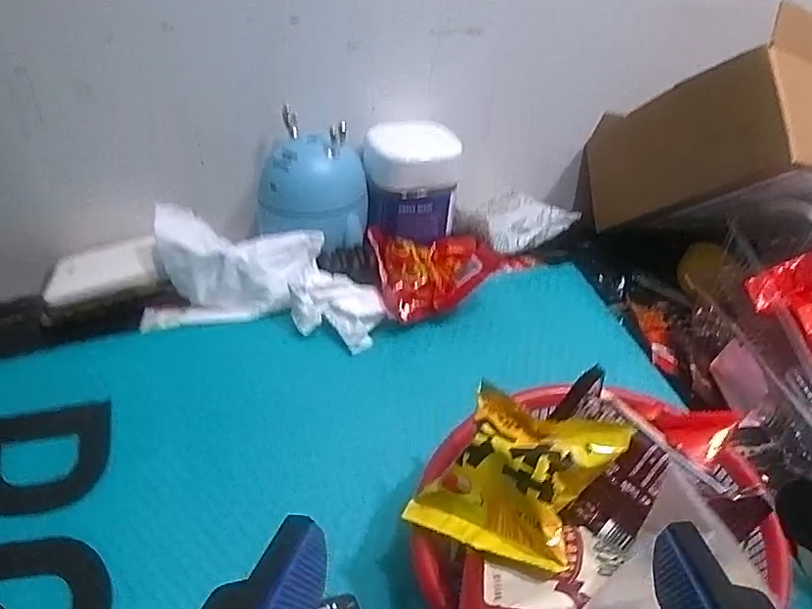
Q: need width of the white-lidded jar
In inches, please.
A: Best guess: 2.7 inches.
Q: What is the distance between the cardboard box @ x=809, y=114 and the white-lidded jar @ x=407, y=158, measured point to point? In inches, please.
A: That's roughly 11.2 inches.
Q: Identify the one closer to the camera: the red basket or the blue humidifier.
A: Should be the red basket.
